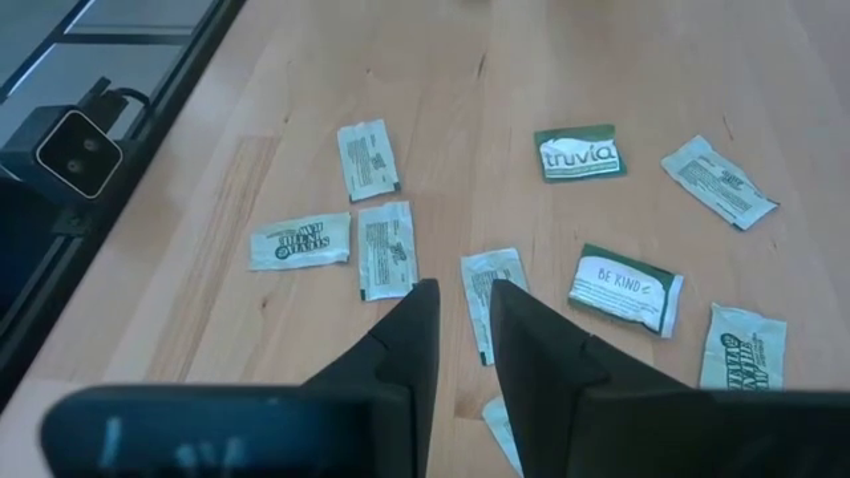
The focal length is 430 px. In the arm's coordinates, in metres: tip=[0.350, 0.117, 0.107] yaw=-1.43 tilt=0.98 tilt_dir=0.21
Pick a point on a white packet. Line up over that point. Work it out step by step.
White packet: pixel (745, 343)
Where the gripper would land: (469, 416)
Gap right in the picture ≈ 0.136 m
Gap up in the picture ≈ 0.030 m
Picture right, in the arm's axes = (cos(yaw), sin(yaw)) = (cos(-1.43), sin(-1.43)) = (0.140, -0.990)
Picture up, in the arm's axes = (-sin(yaw), cos(yaw)) = (0.990, 0.140)
Move = gap right × picture right + gap up × picture up = 0.136 × (0.140, -0.990) + 0.030 × (0.990, 0.140) = (0.049, -0.130) m
Goal = tip + move = (0.350, 0.117) + (0.049, -0.130) = (0.399, -0.013) m
Distance to move = √(0.049² + (-0.130)²) = 0.139 m
Lined up before moving (within 0.02 m)? 0.139 ≥ 0.02, so no
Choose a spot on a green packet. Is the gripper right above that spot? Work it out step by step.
Green packet: pixel (624, 287)
Where the gripper would land: (469, 416)
Gap right in the picture ≈ 0.085 m
Gap up in the picture ≈ 0.062 m
Picture right, in the arm's axes = (cos(yaw), sin(yaw)) = (cos(-1.43), sin(-1.43)) = (0.140, -0.990)
Picture up, in the arm's axes = (-sin(yaw), cos(yaw)) = (0.990, 0.140)
Move = gap right × picture right + gap up × picture up = 0.085 × (0.140, -0.990) + 0.062 × (0.990, 0.140) = (0.073, -0.075) m
Goal = tip + move = (0.350, 0.117) + (0.073, -0.075) = (0.423, 0.042) m
Distance to move = √(0.073² + (-0.075)²) = 0.105 m
Lined up (within 0.02 m)? 0.105 ≥ 0.02, so no
